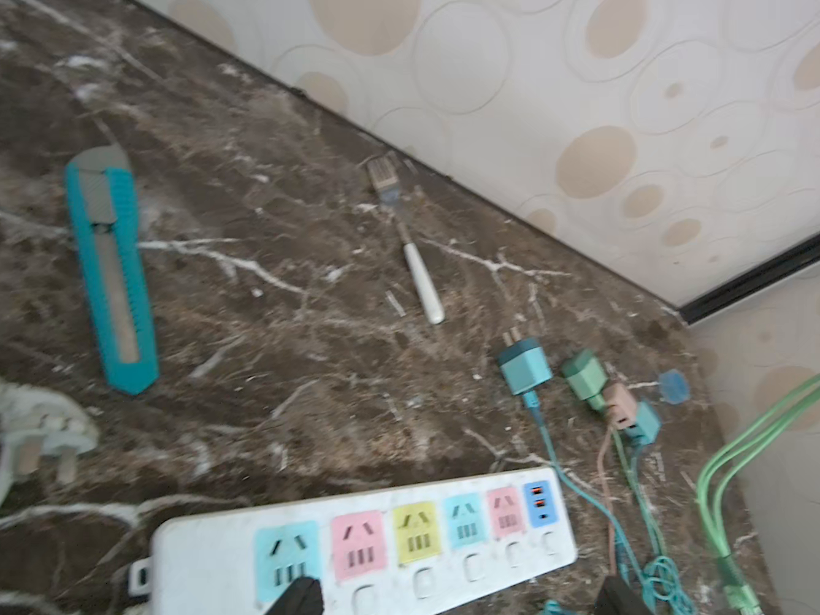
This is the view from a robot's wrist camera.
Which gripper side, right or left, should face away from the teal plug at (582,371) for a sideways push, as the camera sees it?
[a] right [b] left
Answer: b
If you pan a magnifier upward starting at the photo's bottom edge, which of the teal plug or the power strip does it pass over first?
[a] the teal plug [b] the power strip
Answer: b
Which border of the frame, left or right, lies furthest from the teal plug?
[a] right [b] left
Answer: b
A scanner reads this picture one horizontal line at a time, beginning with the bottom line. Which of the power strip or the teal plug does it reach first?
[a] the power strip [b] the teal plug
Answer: a
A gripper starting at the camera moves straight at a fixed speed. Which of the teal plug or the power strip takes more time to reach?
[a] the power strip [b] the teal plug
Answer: b
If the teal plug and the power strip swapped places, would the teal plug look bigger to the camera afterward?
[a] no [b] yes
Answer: b
